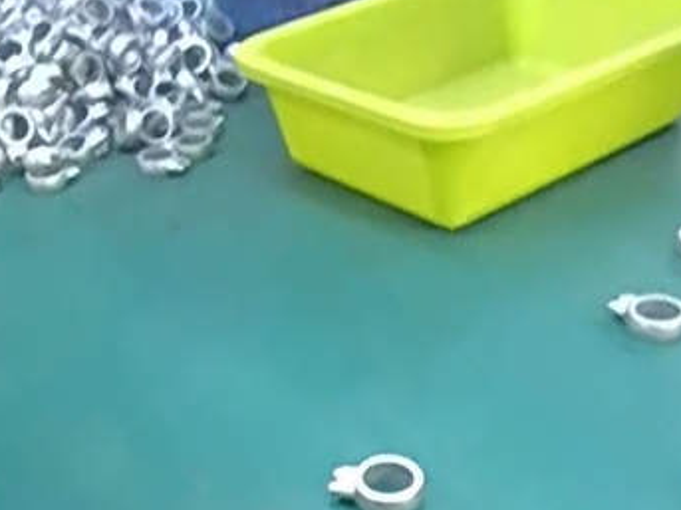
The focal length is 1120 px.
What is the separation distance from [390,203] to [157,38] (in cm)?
28.5

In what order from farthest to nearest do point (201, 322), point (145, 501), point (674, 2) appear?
point (674, 2)
point (201, 322)
point (145, 501)

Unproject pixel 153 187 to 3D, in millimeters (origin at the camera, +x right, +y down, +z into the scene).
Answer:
(-114, -41, 672)

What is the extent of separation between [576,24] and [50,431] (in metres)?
0.47

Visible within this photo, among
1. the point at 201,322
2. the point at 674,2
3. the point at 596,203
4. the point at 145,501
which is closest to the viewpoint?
the point at 145,501

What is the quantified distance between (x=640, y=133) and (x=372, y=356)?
253 millimetres

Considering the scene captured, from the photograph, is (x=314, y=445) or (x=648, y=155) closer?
(x=314, y=445)

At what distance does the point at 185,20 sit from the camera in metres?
0.85

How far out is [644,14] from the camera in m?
0.72

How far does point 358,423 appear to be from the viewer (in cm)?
46.7

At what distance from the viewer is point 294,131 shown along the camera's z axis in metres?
0.66

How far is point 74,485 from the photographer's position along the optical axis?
16.80 inches

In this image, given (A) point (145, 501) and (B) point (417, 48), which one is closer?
(A) point (145, 501)

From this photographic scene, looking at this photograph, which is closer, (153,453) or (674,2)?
(153,453)

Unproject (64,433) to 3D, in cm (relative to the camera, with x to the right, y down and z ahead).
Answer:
(-11.0, 7.1, 43.7)

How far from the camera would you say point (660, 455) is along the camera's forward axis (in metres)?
0.45

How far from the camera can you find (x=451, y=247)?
59.9 centimetres

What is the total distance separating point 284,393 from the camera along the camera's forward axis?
0.48 m

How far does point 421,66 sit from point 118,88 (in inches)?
8.28

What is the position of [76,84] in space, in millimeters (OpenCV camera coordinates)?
(-181, -118, 754)

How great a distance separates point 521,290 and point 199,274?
0.16m

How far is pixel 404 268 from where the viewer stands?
22.86 inches

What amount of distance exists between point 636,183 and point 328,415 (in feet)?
0.89
